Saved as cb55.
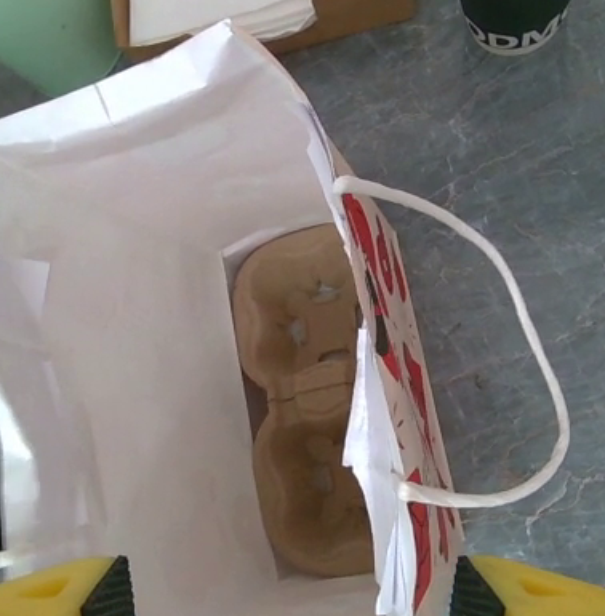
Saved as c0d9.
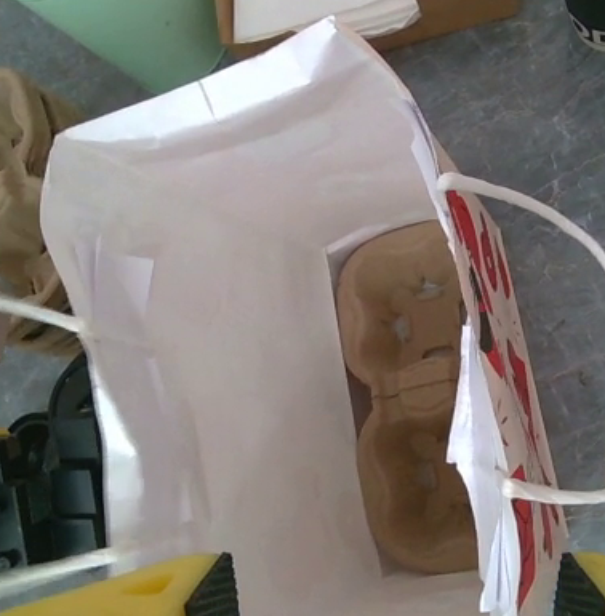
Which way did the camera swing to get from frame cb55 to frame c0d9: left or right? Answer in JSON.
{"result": "left"}
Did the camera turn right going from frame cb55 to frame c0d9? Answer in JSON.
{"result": "no"}
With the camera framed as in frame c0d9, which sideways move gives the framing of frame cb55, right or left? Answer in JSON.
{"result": "right"}
